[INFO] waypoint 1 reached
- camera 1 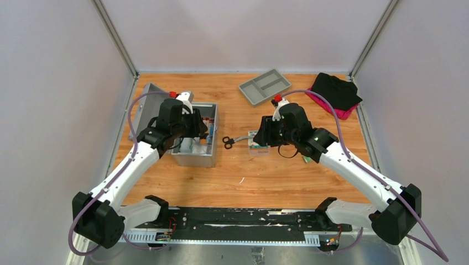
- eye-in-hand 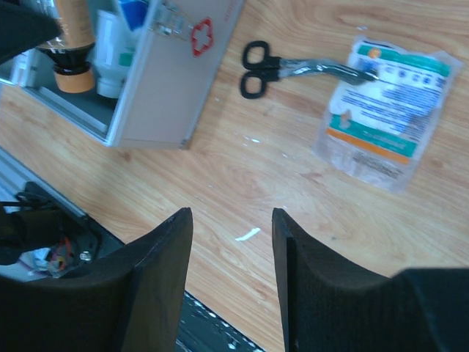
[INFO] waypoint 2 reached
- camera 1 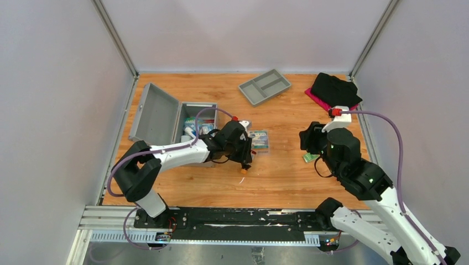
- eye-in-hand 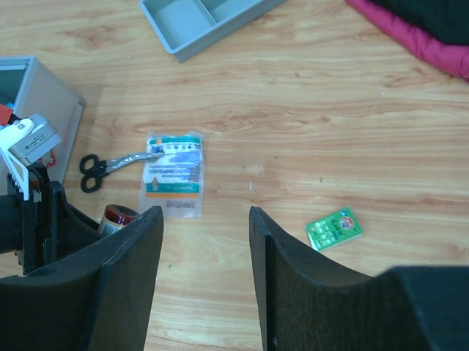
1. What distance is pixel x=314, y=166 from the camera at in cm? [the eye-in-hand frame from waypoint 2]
Looking through the camera, pixel x=314, y=166 is about 42 cm away.
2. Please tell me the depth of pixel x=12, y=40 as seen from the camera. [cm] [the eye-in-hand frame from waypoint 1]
Seen from the camera, pixel x=12, y=40 lies at a depth of 21 cm.
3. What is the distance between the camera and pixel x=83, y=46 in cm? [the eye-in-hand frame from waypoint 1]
Measured from the camera, pixel x=83, y=46 is 24 cm away.
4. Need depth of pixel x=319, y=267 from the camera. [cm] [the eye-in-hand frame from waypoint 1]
Seen from the camera, pixel x=319, y=267 lies at a depth of 8 cm.
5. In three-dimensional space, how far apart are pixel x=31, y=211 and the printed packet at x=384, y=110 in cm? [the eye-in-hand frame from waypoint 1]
distance from pixel x=31, y=211 to the printed packet at x=384, y=110 is roughly 49 cm
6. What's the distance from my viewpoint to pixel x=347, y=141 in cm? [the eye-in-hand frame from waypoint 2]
The image puts pixel x=347, y=141 at a depth of 42 cm.
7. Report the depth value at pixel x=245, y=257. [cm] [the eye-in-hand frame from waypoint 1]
Seen from the camera, pixel x=245, y=257 lies at a depth of 36 cm.
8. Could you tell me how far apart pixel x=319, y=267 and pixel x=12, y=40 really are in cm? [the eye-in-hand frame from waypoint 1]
As the crow flies, pixel x=319, y=267 to pixel x=12, y=40 is 25 cm.
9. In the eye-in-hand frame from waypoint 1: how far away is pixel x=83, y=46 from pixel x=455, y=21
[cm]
The distance separating pixel x=455, y=21 and pixel x=83, y=46 is roughly 31 cm.
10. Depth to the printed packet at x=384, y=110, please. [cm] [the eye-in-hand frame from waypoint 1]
The printed packet at x=384, y=110 has a depth from the camera of 28 cm.
